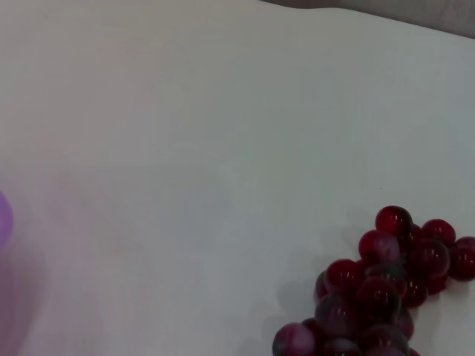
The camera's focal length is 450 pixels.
object width the grape at 378,246 (cm)	2
